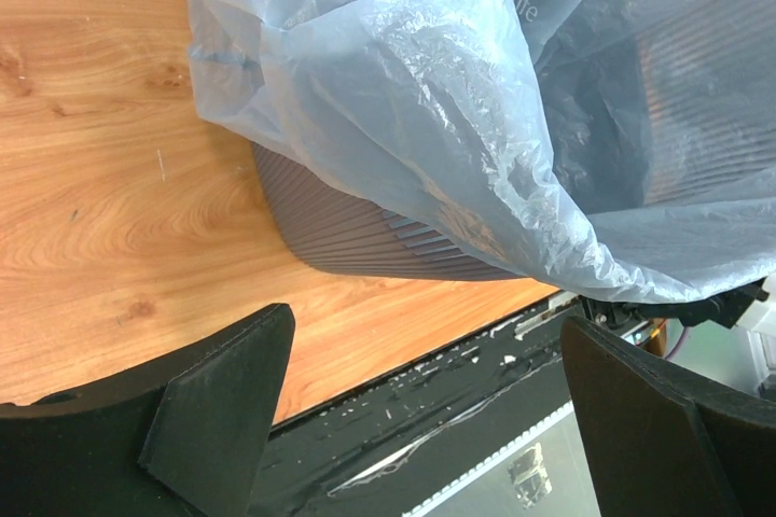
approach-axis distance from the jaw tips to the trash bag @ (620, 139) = 17.9 cm
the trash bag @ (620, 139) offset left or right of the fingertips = Right by 12.4 cm
